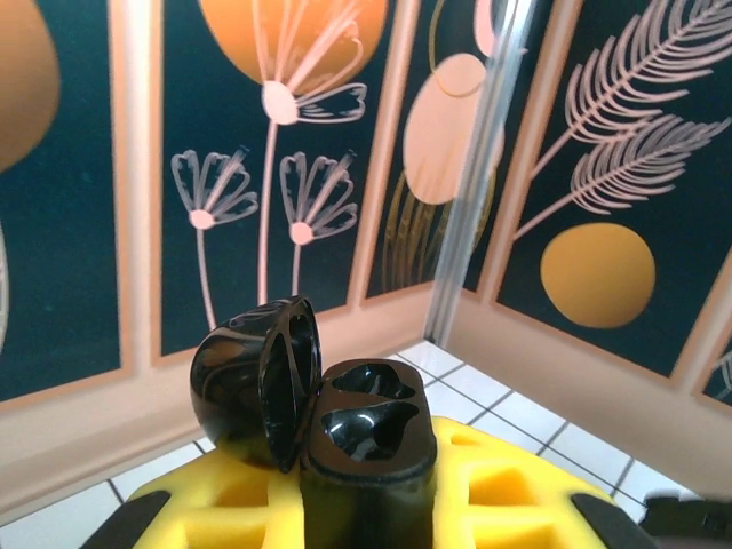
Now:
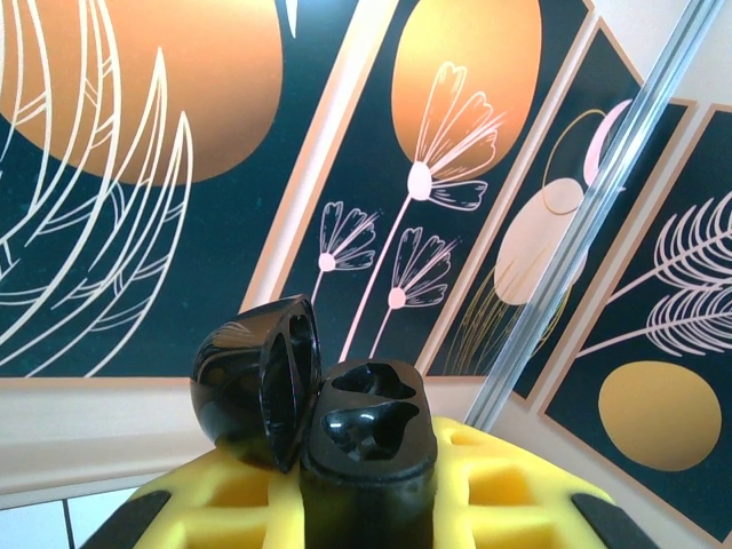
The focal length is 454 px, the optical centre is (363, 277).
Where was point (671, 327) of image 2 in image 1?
[595, 186]
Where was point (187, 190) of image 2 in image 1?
out of view
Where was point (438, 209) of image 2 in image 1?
[315, 128]
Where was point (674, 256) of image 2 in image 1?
[585, 111]
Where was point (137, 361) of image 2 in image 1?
[23, 378]
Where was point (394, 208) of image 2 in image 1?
[259, 141]
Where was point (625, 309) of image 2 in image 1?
[549, 179]
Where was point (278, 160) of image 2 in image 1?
[89, 125]
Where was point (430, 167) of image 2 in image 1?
[287, 84]
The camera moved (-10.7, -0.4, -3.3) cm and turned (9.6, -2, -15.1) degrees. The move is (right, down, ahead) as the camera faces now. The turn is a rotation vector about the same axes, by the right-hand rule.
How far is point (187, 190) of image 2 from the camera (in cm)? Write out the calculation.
Same point in image 1: out of view, so can't triangulate
Depth by eye: about 41.4 cm
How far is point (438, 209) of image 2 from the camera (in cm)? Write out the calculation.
Same point in image 1: (315, 128)
Lens distortion: small
With the camera's turn undone = (315, 128) rotated by (-9.6, 2, 15.1) degrees = (361, 203)
Parallax in x = 361 - 438 = -77 px
Pixels from centre = 361 - 363 = -2 px
Depth = (focal length * move right - pixels from centre * move ahead) / parallax = (454 * (-10.7) - (-2) * (-3.3)) / (-77) = (-4857.8 - 6.6) / (-77) = -4864.4 / (-77) = 63.2 cm
